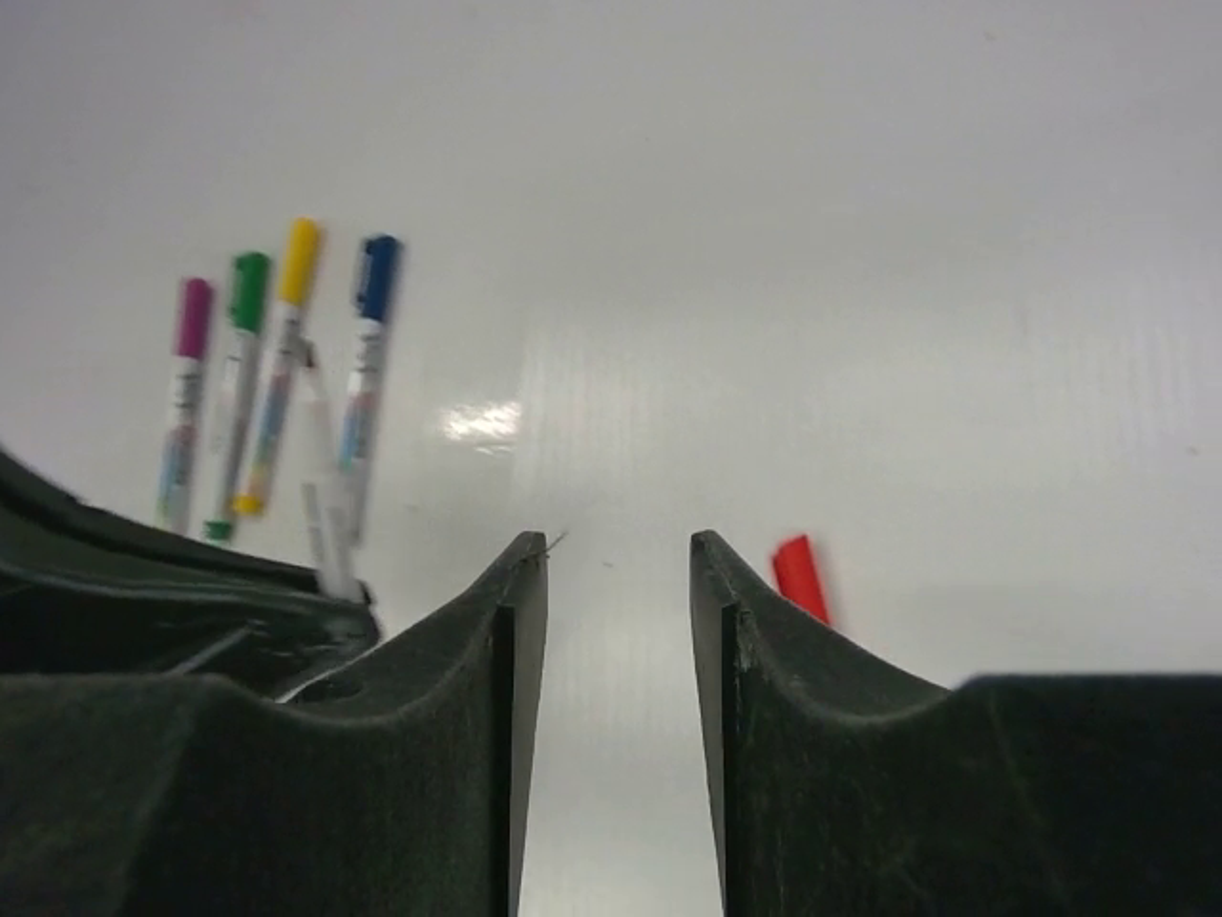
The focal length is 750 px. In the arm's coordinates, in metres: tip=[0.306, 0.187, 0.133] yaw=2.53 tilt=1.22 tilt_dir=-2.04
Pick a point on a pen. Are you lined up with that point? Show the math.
Pen: at (379, 253)
Spot straight below the gripper: (746, 610)
Error right in the picture ~ -0.152 m
Error up in the picture ~ 0.163 m
Picture right, in the arm's axes = (cos(yaw), sin(yaw)) = (cos(2.53), sin(2.53)) = (-0.819, 0.574)
Picture up, in the arm's axes = (-sin(yaw), cos(yaw)) = (-0.574, -0.819)
Move = error right * picture right + error up * picture up = -0.152 * (-0.819, 0.574) + 0.163 * (-0.574, -0.819) = (0.031, -0.221) m
Target = tip + move = (0.306, 0.187) + (0.031, -0.221) = (0.337, -0.034) m
Distance to move = sqrt(0.031**2 + (-0.221)**2) = 0.223 m
Lined up (within 0.02 m)? 0.223 >= 0.02, so no
